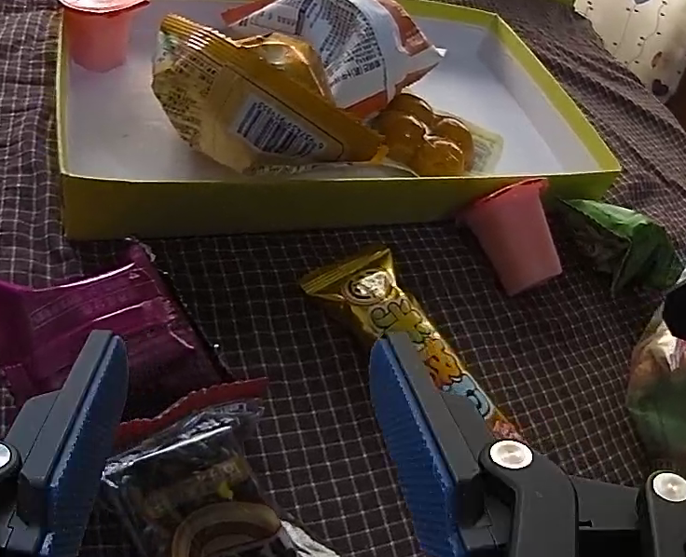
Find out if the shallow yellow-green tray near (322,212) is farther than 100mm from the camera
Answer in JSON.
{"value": true}

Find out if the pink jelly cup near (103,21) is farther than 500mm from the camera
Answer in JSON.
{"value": false}

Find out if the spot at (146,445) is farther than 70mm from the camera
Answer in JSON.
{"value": true}

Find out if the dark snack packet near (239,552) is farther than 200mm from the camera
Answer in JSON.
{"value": false}

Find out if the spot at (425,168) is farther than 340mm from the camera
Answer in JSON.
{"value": false}

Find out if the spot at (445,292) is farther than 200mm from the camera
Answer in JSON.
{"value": true}

